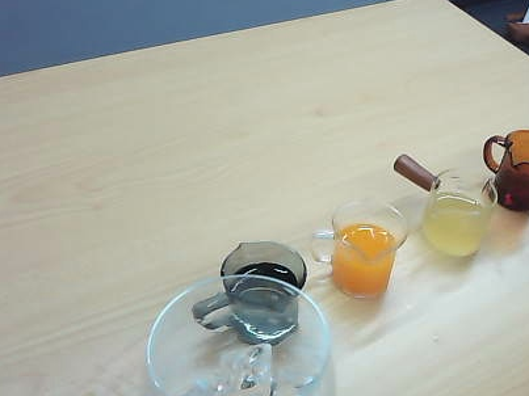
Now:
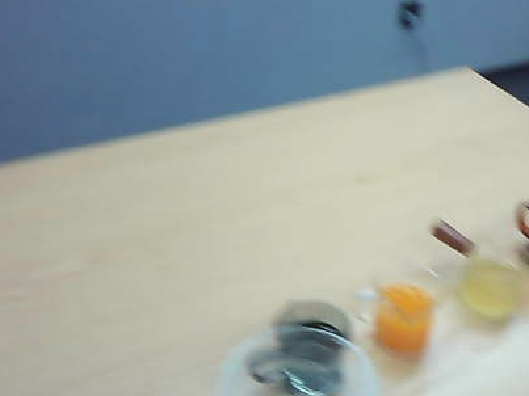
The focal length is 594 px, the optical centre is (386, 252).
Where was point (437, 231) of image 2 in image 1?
[399, 165]
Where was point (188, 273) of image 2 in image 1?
[126, 212]
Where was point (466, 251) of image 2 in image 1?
[429, 186]
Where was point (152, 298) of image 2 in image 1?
[86, 239]
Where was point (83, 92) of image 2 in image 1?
[16, 18]
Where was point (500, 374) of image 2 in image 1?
[464, 314]
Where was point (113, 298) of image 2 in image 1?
[41, 239]
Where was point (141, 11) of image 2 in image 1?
out of view
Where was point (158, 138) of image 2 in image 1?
[89, 63]
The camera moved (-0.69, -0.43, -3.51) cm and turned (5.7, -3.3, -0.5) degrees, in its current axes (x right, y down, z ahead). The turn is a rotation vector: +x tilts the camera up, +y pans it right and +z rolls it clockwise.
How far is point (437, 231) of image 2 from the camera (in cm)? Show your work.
Same point in image 1: (399, 165)
Lens distortion: small
With the camera's turn undone = (399, 165) rotated by (-5.7, 3.3, 0.5) degrees = (434, 225)
Shift in y = 225 - 231 = -6 px, too small to triangulate
Depth by eye ~ 59.6 cm
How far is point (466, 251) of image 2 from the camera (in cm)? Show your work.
Same point in image 1: (429, 186)
Lens distortion: small
With the camera's turn undone = (429, 186) rotated by (-5.7, 3.3, 0.5) degrees = (464, 246)
Shift in y = 246 - 251 = -5 px, too small to triangulate
Depth by eye ~ 58.1 cm
